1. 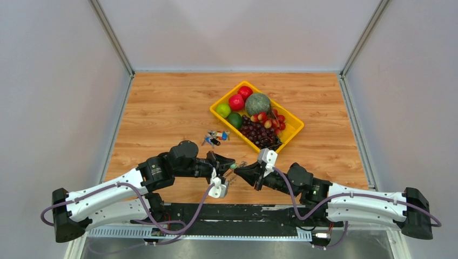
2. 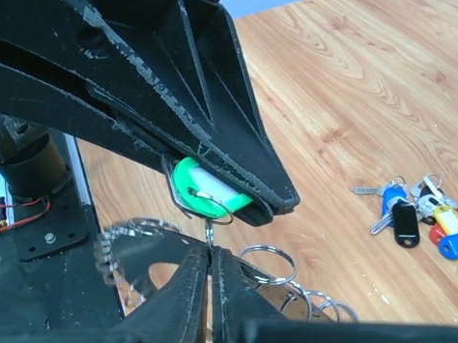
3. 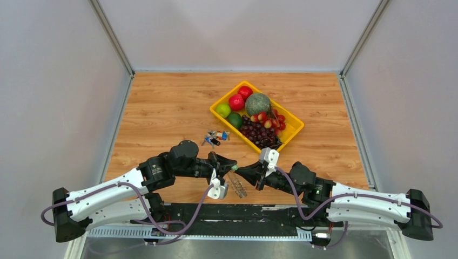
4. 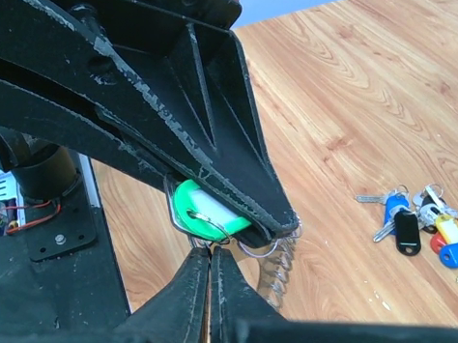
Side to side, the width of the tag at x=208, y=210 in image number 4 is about 14 millimetres.
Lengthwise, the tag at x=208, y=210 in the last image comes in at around 24 millimetres.
